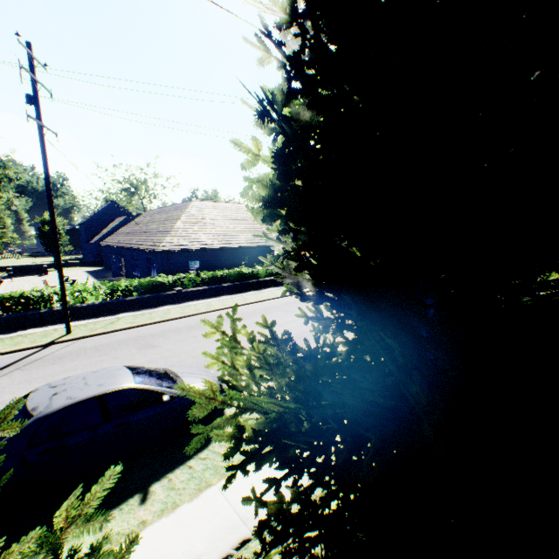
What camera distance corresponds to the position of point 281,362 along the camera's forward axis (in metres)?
3.35

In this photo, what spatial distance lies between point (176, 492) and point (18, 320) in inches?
562

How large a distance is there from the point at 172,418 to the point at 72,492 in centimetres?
189

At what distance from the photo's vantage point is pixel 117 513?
4.57 metres

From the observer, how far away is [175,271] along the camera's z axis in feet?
70.8

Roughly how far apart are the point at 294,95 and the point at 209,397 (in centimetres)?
295

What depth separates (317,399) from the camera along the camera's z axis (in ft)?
9.90

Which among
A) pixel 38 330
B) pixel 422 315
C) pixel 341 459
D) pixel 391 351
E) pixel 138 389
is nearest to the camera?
pixel 341 459

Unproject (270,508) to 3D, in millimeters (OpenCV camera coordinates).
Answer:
(-99, 2479, 3021)

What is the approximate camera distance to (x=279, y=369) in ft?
10.8

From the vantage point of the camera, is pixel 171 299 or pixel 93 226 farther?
pixel 93 226

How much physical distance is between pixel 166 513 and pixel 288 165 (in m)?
5.60

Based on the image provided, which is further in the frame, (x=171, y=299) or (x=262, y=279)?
(x=262, y=279)

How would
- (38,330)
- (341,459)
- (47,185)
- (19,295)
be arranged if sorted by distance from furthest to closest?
1. (19,295)
2. (38,330)
3. (47,185)
4. (341,459)

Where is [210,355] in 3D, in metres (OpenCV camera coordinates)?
(-0.80, 0.89, 3.26)

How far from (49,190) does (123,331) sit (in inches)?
271

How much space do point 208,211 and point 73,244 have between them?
60822 millimetres

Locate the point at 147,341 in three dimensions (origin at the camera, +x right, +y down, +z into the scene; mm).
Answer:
(-5792, 2695, 12234)

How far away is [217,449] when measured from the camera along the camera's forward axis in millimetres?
5891

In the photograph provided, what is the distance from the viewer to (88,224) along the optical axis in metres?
52.2

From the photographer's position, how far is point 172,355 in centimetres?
1077

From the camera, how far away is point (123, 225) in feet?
155

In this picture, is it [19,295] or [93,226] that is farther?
[93,226]
